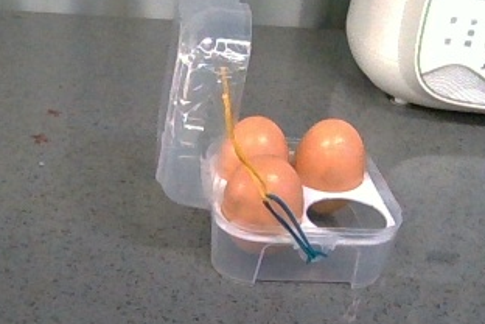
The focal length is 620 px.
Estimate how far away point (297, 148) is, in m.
0.364
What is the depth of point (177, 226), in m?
0.371
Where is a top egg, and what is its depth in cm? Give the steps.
Pixel: (331, 158)
Endpoints: (296, 154), (366, 154)
Apparent size = 366 - 296 = 70 px
Physical size ≈ 4.0 cm
Distance = focal length · physical size / apparent size = 620 · 4.0 / 70 = 35.4 cm
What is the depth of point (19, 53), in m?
0.628
